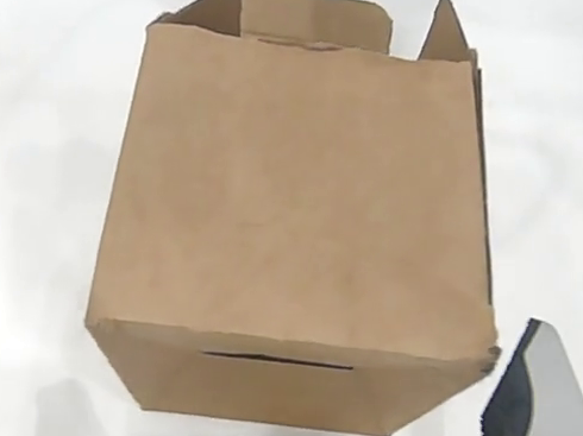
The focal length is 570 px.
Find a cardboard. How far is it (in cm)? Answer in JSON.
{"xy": [296, 240], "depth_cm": 11.7}
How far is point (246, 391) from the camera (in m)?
0.147
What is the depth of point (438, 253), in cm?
11.7
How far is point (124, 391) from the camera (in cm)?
18.6
